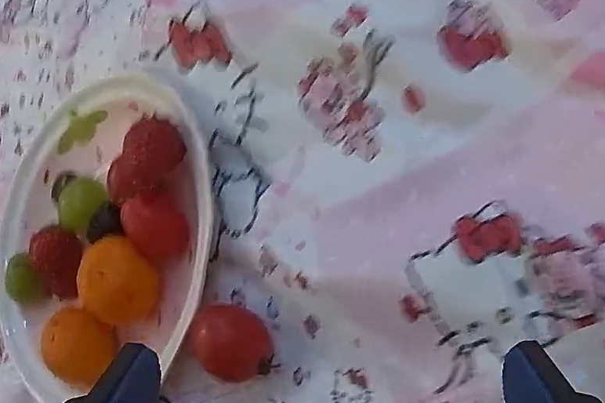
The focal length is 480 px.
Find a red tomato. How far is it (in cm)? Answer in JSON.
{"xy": [230, 341], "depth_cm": 18.6}
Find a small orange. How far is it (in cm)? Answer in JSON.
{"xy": [117, 285], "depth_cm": 21.6}
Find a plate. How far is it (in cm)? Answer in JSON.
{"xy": [125, 97], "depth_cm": 25.8}
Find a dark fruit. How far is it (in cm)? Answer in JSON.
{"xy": [104, 221], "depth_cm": 23.9}
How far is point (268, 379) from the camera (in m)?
0.197
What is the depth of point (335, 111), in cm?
20.1
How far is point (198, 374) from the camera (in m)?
0.211
